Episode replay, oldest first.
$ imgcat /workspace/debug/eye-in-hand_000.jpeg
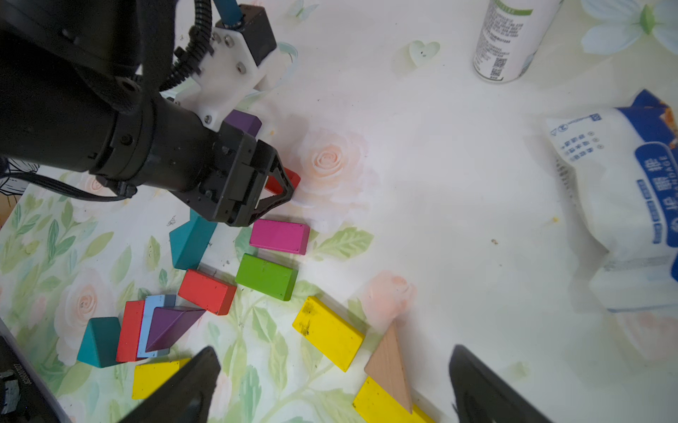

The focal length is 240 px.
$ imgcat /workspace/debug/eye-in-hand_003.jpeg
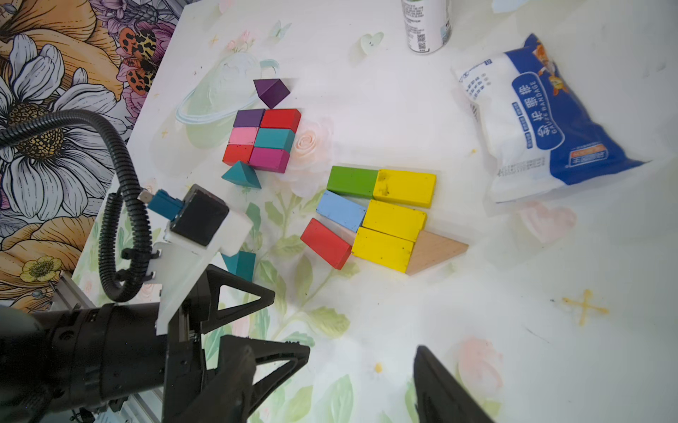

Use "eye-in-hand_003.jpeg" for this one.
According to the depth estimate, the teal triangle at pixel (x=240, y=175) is 34 cm from the camera.
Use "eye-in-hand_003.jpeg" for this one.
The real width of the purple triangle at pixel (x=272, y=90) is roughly 4 cm.
